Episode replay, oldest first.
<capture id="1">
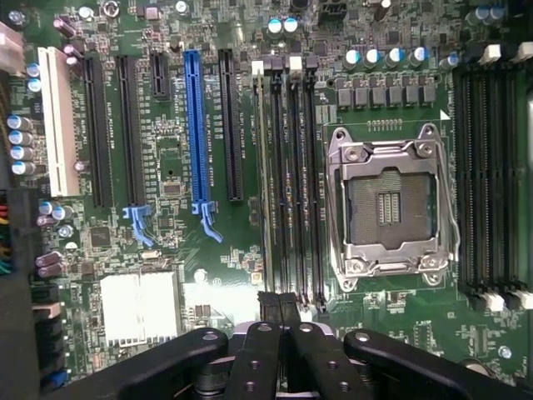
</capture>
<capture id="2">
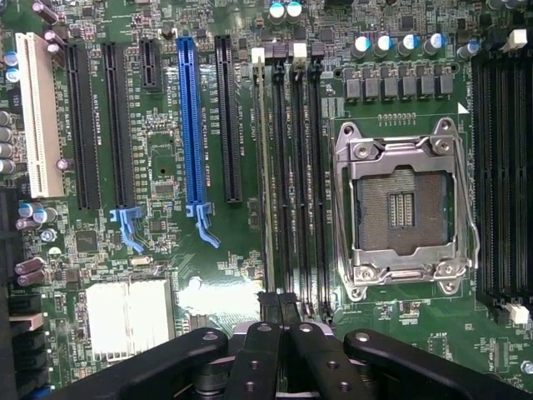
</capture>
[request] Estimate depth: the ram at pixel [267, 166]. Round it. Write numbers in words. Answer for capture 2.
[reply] nineteen centimetres
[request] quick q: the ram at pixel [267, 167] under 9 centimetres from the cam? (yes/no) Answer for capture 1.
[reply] no
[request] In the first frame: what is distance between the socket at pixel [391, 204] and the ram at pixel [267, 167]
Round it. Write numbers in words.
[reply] eight centimetres
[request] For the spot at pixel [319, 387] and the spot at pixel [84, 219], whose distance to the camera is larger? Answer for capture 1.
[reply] the spot at pixel [84, 219]
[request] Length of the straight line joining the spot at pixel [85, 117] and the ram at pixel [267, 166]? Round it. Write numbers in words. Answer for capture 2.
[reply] eleven centimetres
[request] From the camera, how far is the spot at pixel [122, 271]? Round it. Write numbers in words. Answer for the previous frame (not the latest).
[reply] twenty-one centimetres
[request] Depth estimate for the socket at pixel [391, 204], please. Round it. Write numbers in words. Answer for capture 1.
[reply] twenty centimetres
